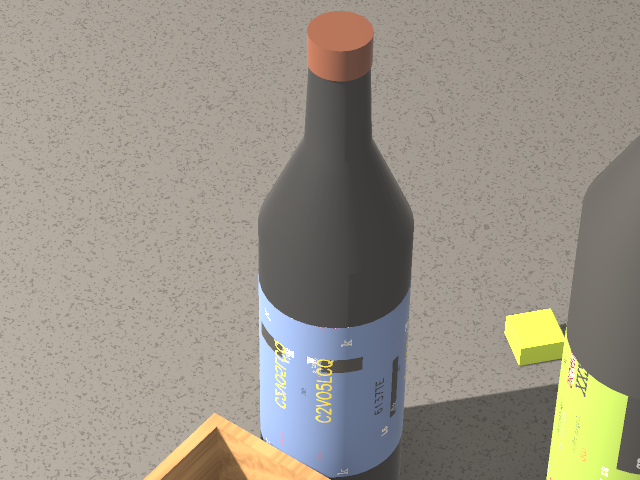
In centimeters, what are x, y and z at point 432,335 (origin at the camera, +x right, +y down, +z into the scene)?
(6.6, 5.6, 121.5)

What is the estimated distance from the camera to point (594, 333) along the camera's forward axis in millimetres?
962

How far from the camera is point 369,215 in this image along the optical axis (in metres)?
0.98

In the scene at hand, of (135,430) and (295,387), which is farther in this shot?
(135,430)

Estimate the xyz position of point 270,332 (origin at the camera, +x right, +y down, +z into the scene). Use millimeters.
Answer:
(-25, 46, 1034)

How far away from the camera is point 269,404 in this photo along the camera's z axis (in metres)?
1.07

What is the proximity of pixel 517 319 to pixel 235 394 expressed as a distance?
0.17 metres

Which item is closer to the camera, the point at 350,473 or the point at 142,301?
the point at 350,473

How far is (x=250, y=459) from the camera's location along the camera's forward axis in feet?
3.58

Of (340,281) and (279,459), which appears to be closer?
(340,281)

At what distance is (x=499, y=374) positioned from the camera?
1193 millimetres

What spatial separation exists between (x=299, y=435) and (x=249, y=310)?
0.577 feet

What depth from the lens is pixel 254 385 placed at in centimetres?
118.4

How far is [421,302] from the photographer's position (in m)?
1.24

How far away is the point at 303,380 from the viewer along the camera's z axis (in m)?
1.04

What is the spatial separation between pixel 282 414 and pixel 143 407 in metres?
0.13

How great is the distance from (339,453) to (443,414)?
0.12m

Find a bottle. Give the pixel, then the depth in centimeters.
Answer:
(336,275), 98.3 centimeters
